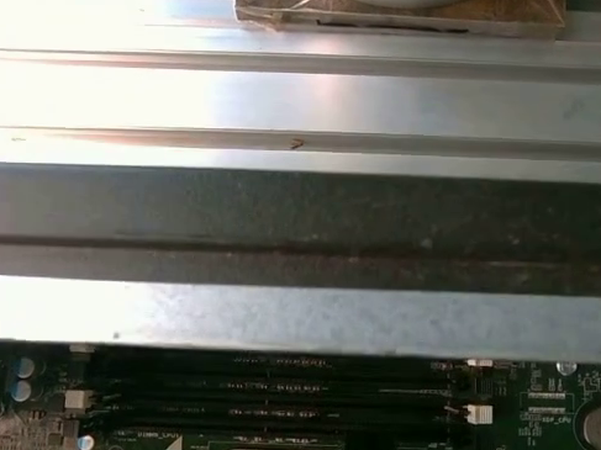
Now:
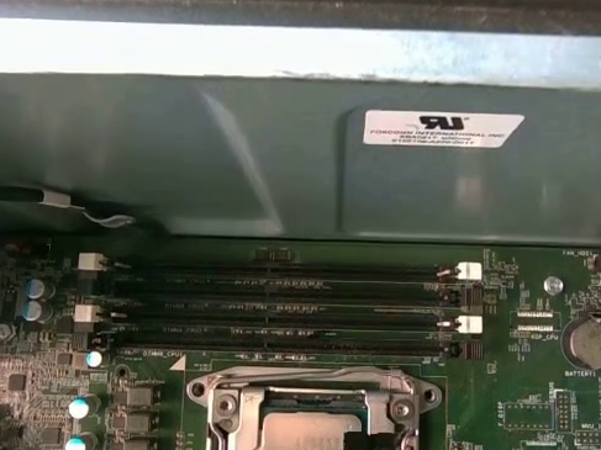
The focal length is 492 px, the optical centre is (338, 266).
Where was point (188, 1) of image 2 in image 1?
[174, 253]
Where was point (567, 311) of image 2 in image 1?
[580, 392]
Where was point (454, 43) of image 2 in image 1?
[490, 308]
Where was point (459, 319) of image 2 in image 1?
[468, 408]
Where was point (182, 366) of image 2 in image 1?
[178, 448]
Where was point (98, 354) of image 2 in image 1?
[90, 438]
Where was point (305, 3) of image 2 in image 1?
[313, 256]
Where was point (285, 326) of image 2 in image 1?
[286, 407]
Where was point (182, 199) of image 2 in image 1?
hidden
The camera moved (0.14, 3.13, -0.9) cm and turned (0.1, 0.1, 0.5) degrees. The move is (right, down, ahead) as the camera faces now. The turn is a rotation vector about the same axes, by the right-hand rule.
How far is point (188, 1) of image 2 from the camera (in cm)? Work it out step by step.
Match in image 1: (174, 253)
Lens distortion: small
Without the rotation = (174, 253) rotated by (-0.1, -0.1, -0.5) degrees = (173, 255)
Disparity in y = 255 - 1 = 254 px
Pixels from centre = 255 - 266 = -11 px
Depth = (focal length * move down - pixels from centre * move ahead) / disparity = (492 * 3.13 - (-11) * (-0.9)) / 254 = (1539.96 - 9.9) / 254 = 1530.06 / 254 = 6.0 cm
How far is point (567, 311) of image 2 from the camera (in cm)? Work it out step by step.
Match in image 1: (580, 392)
Lens distortion: small
Without the rotation = (580, 392) rotated by (-0.1, -0.1, -0.5) degrees = (580, 391)
Disparity in y = 391 - 311 = 80 px
Pixels from centre = 391 - 266 = 125 px
Depth = (focal length * move down - pixels from centre * move ahead) / disparity = (492 * 3.13 - 125 * (-0.9)) / 80 = (1539.96 - (-112.5)) / 80 = 1652.46 / 80 = 20.7 cm
